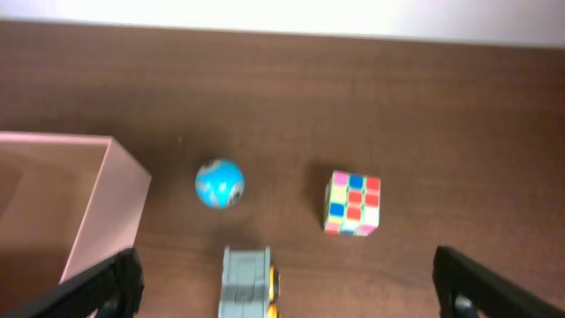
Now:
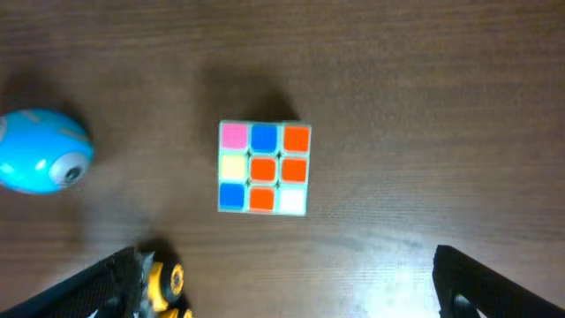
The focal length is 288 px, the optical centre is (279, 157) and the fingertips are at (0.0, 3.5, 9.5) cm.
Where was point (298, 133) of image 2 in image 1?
[374, 181]
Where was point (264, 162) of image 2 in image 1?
[355, 193]
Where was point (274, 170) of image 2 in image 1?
[361, 198]
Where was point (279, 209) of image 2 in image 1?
[364, 220]
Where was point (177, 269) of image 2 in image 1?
[279, 279]
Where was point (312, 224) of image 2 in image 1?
[374, 261]
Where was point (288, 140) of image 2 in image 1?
[368, 184]
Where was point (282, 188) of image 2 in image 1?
[365, 209]
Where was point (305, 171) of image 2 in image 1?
[377, 201]
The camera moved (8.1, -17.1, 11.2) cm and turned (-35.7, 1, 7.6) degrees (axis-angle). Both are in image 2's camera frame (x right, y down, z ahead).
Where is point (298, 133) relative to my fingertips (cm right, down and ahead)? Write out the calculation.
In image 1: (374, 181)
Lens distortion: small
With the camera's turn undone = (374, 181) rotated by (35.7, -1, -7.6) degrees = (374, -31)
Shift in y = -31 - 133 = -164 px
Pixels from centre = -31 - 157 = -188 px
Depth = (focal length · move down - pixels from centre · move ahead) / shift = (288 · (-17.1) - (-188) · 11.2) / (-164) = (-4924.8 - (-2105.6)) / (-164) = -2819.2 / (-164) = 17.2 cm
Right of the camera = (x - centre x) · depth / focal length = (298 - 279) · 17.2 / 288 = 1.1 cm
Down from the camera = (y - centre y) · depth / focal length = (133 - 157) · 17.2 / 288 = -1.4 cm
From the fingertips = (right, down, depth) - fingertips = (1.1, -1.4, 17.2) - (0.0, 3.5, 9.5) = (1.1, -4.9, 7.7) cm
Between the fingers? no
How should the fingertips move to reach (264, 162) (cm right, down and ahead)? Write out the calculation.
In image 1: (355, 193)
Lens distortion: small
With the camera's turn undone = (355, 193) rotated by (35.7, -1, -7.6) degrees = (351, -12)
Shift in y = -12 - 162 = -174 px
Pixels from centre = -12 - 157 = -169 px
Depth = (focal length · move down - pixels from centre · move ahead) / shift = (288 · (-17.1) - (-169) · 11.2) / (-174) = (-4924.8 - (-1892.8)) / (-174) = -3032 / (-174) = 17.4 cm
Right of the camera = (x - centre x) · depth / focal length = (264 - 279) · 17.4 / 288 = -0.9 cm
Down from the camera = (y - centre y) · depth / focal length = (162 - 157) · 17.4 / 288 = 0.3 cm
From the fingertips = (right, down, depth) - fingertips = (-0.9, 0.3, 17.4) - (0.0, 3.5, 9.5) = (-0.9, -3.2, 7.9) cm
Between the fingers? no
